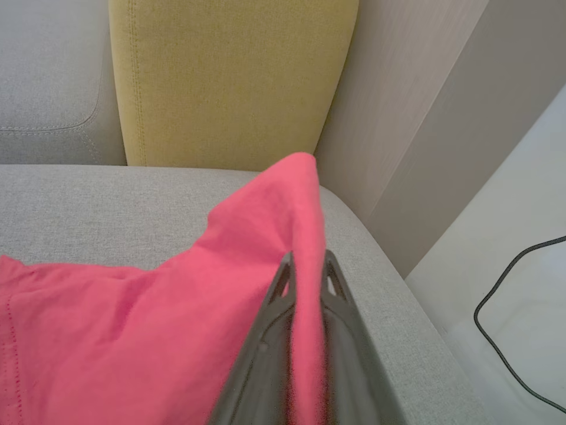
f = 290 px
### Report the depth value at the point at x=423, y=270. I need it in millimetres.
642 mm

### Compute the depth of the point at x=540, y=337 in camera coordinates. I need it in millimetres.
413 mm

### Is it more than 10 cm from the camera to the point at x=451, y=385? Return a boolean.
true

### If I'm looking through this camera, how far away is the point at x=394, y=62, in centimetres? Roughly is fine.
39 cm

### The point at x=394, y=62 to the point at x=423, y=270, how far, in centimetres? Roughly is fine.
45 cm

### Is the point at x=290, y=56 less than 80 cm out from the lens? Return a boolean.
true

